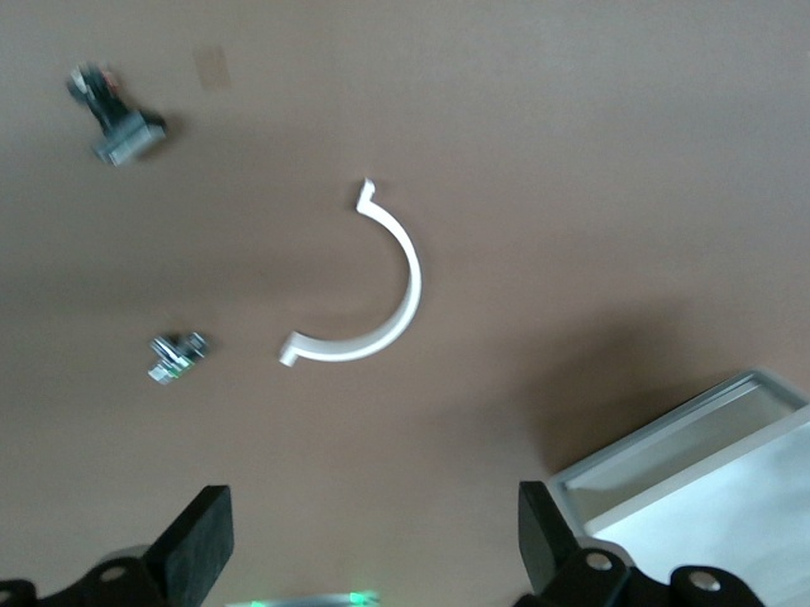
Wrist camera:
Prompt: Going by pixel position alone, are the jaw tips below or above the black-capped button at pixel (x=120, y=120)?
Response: below

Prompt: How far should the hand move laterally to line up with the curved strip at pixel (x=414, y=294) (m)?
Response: right by 0.015

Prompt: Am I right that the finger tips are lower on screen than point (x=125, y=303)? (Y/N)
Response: Y

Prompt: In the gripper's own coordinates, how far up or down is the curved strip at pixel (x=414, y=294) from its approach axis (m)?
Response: up by 0.050

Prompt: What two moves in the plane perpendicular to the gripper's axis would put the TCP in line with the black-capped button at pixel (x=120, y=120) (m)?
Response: left by 0.211, then up by 0.188

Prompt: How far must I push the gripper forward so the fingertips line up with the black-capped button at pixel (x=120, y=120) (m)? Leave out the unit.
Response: 0.225

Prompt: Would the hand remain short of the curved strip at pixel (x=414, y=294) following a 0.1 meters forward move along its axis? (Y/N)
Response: Y

